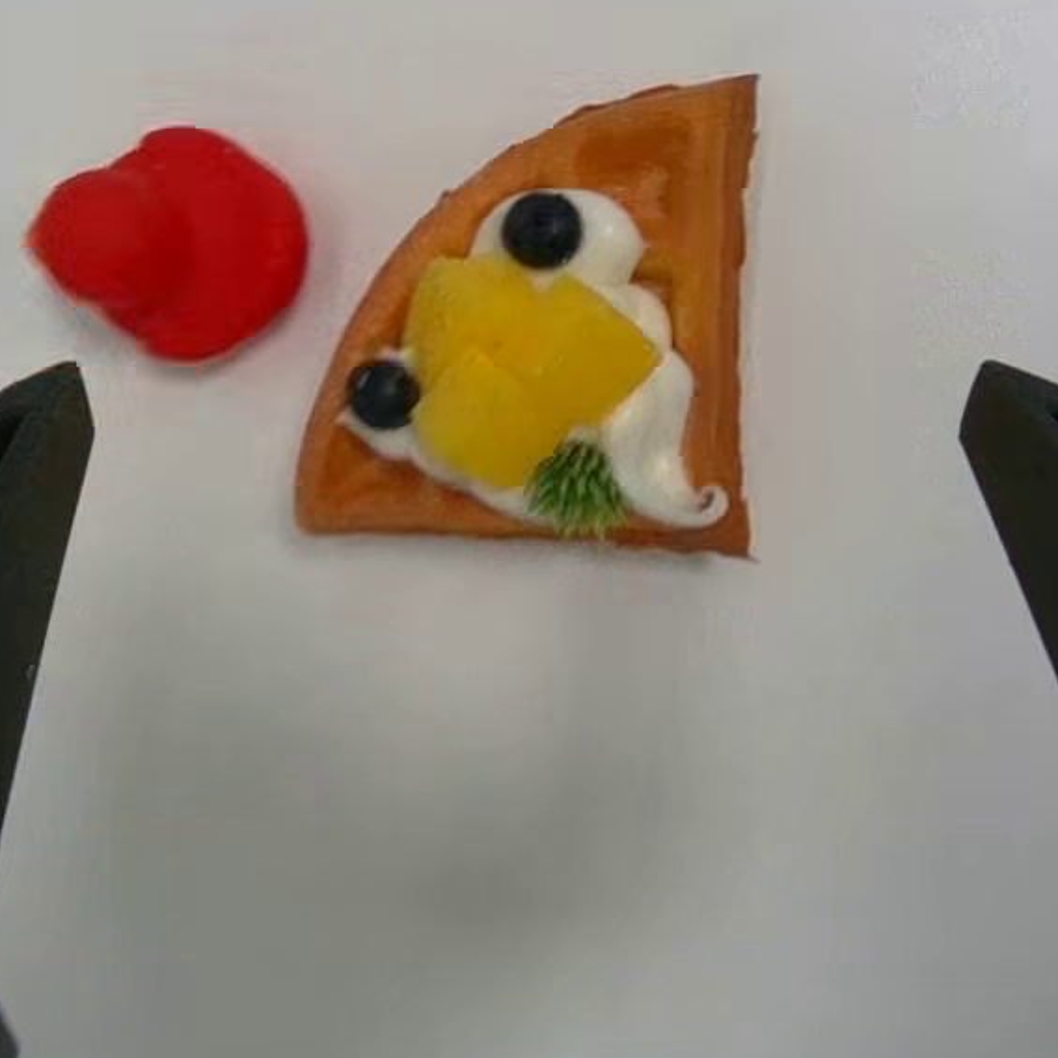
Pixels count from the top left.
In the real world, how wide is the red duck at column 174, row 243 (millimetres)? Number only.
46
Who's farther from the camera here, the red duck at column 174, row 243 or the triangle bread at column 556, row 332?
red duck
